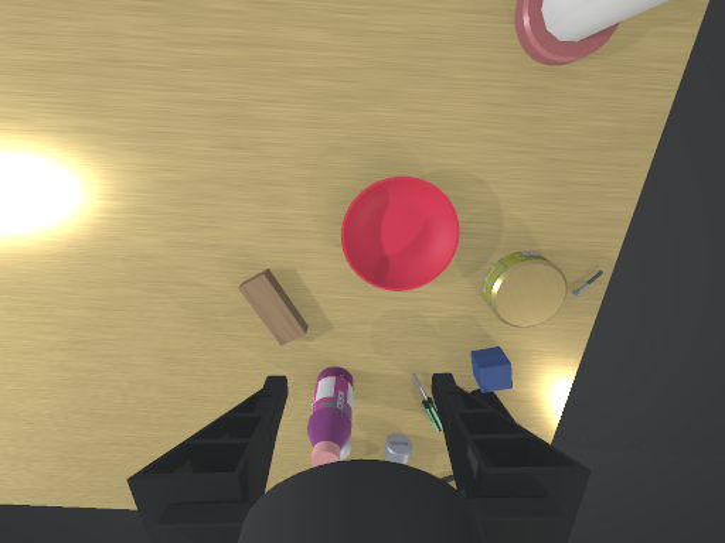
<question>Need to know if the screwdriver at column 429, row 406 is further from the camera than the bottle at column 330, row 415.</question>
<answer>Yes</answer>
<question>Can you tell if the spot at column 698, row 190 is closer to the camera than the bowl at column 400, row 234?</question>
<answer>No</answer>
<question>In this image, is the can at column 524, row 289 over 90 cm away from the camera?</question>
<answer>No</answer>
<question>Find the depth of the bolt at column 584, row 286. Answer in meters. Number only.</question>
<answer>0.394</answer>
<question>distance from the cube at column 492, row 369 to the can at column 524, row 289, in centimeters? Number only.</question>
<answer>10.8</answer>
